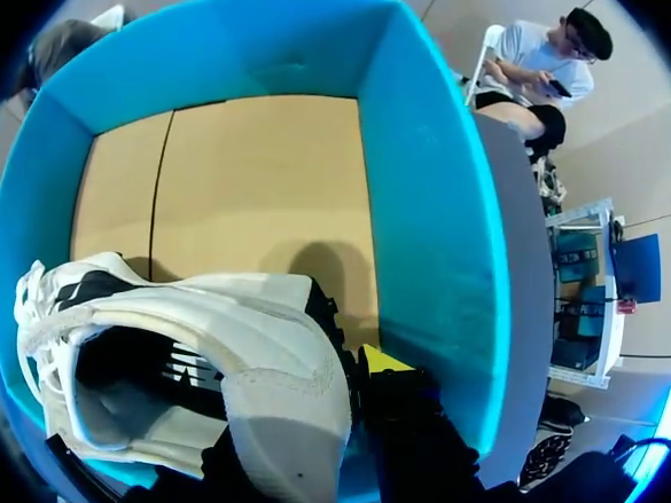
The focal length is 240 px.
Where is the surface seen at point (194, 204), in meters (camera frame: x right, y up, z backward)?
(-0.128, 0.043, -0.190)

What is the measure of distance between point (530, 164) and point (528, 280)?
8.36 inches

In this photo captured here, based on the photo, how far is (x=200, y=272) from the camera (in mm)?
184

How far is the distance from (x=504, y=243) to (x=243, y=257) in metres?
0.183

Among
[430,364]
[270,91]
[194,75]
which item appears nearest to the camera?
[430,364]

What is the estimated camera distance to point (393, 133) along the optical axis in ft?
0.520

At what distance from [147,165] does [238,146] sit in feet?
0.344

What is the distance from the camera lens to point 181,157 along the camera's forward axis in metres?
0.192

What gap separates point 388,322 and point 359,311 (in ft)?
0.095

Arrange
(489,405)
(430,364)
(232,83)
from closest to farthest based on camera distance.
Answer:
1. (489,405)
2. (430,364)
3. (232,83)

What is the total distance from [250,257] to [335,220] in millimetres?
79

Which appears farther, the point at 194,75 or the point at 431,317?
the point at 194,75

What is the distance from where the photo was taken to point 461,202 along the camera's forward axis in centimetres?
9.8

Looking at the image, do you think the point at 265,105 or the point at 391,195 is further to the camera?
the point at 265,105

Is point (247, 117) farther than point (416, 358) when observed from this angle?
Yes

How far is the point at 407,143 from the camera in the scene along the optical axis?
0.462ft

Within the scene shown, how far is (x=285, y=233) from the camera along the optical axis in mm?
201

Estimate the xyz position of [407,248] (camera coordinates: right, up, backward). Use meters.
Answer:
(0.047, 0.002, -0.152)

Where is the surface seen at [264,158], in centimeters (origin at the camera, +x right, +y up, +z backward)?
(-6.6, 8.6, -20.6)

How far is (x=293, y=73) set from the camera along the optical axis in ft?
0.619

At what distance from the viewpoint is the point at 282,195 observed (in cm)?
20.5

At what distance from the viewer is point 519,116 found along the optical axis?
0.502 m

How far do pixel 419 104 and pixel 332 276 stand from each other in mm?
148
